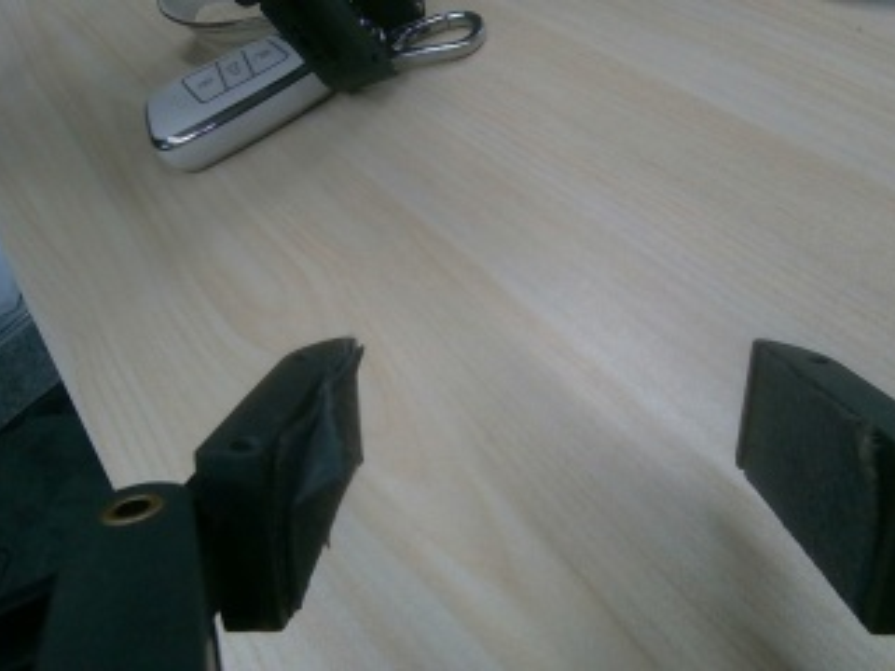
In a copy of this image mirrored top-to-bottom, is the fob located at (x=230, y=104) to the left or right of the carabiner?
Left.

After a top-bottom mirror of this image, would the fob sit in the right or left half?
Left.

